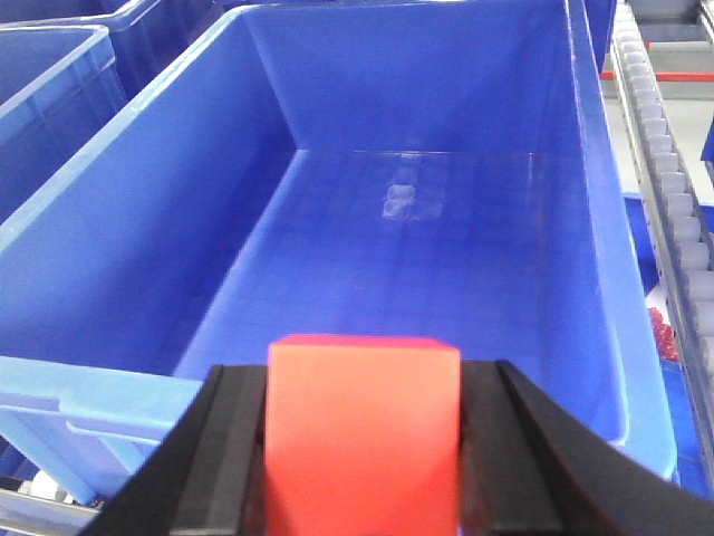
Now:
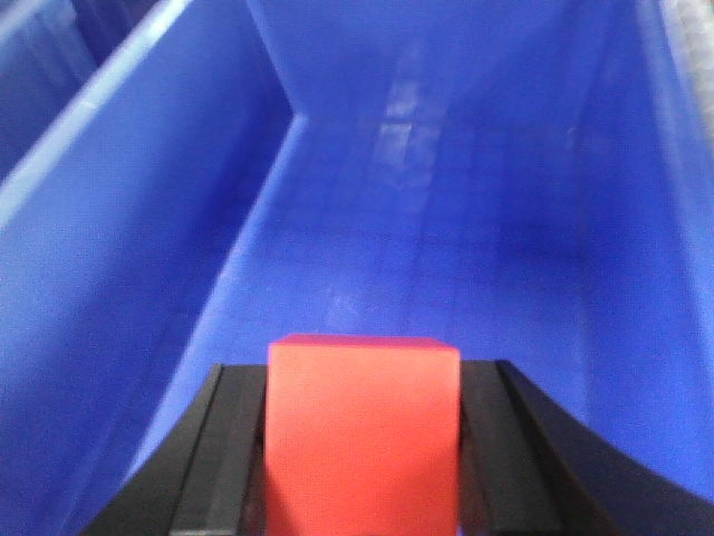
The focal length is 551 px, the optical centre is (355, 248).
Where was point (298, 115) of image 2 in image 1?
[300, 148]
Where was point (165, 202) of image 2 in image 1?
[187, 201]
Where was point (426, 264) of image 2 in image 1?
[407, 257]
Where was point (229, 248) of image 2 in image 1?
[238, 248]
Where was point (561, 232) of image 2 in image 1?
[523, 231]
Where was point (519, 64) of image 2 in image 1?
[484, 97]
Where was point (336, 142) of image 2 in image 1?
[332, 167]
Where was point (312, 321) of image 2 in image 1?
[309, 302]
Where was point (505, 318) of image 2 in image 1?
[474, 296]
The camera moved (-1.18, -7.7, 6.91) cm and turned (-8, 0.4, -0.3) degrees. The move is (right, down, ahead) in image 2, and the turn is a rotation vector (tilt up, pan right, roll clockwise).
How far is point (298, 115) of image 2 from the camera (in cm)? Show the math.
In image 1: (300, 148)
Lens distortion: small
Corrected for the turn = (300, 148) rotated by (8, -0.4, 0.3) degrees = (295, 65)
Disparity in y = 65 − 115 = -50 px
Pixels from centre = 65 − 248 = -183 px
Depth = (focal length × move down − pixels from centre × move ahead) / disparity = (551 × (-7.7) − (-183) × 6.91) / (-50) = (-4242.7 − (-1264.53)) / (-50) = -2978.17 / (-50) = 59.6 cm
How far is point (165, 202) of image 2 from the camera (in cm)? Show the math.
In image 1: (187, 201)
Lens distortion: small
Corrected for the turn = (187, 201) rotated by (8, -0.4, 0.3) degrees = (179, 121)
Disparity in y = 121 − 202 = -81 px
Pixels from centre = 121 − 248 = -127 px
Depth = (focal length × move down − pixels from centre × move ahead) / disparity = (551 × (-7.7) − (-127) × 6.91) / (-81) = (-4242.7 − (-877.57)) / (-81) = -3365.13 / (-81) = 41.5 cm
